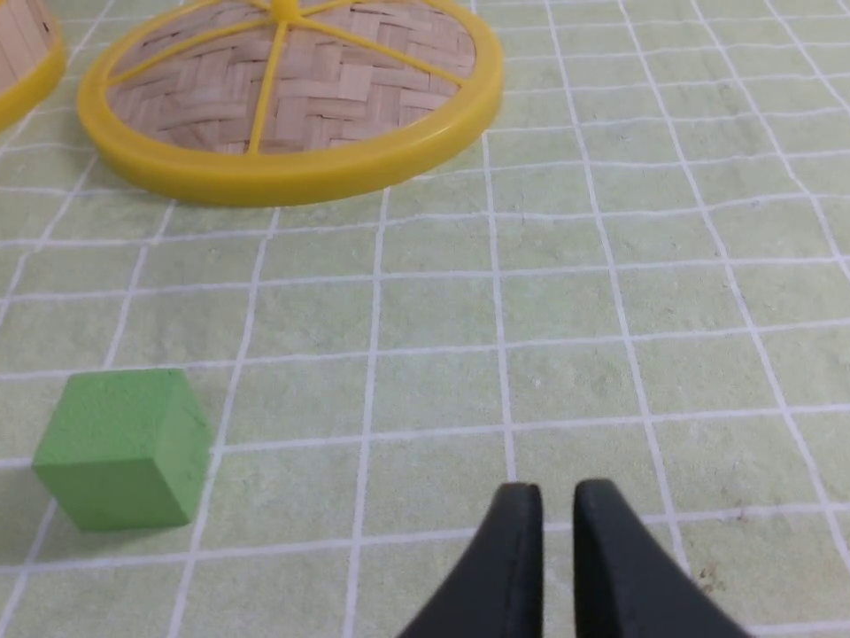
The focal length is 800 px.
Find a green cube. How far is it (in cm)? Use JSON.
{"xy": [120, 448], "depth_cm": 22.7}
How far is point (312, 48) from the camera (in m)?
0.41
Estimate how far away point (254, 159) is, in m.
0.37
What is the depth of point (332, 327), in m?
0.31
